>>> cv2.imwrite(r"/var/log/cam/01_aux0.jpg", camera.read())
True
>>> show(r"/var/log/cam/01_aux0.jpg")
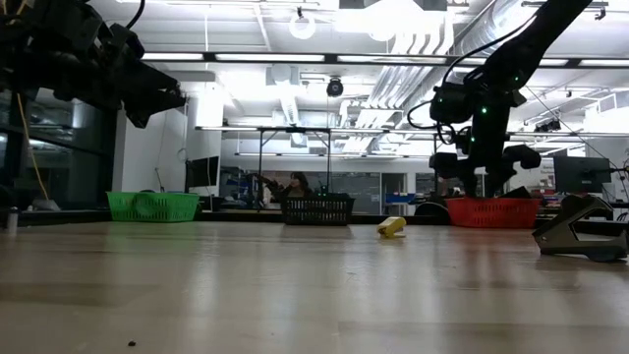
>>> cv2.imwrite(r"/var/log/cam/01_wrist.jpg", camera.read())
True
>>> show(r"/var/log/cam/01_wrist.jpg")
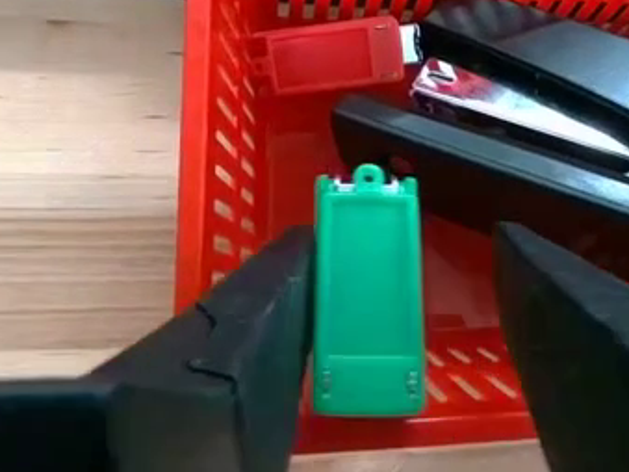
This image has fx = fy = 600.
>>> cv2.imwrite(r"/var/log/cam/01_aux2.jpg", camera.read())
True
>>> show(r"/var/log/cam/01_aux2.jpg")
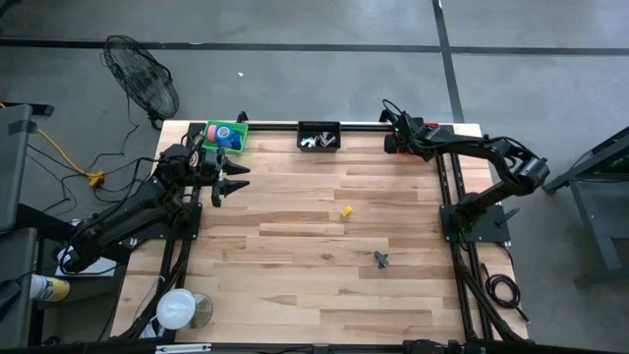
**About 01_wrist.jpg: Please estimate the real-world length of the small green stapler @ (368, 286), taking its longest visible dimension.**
about 4.0 centimetres

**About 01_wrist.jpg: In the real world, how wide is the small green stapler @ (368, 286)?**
about 1.7 centimetres

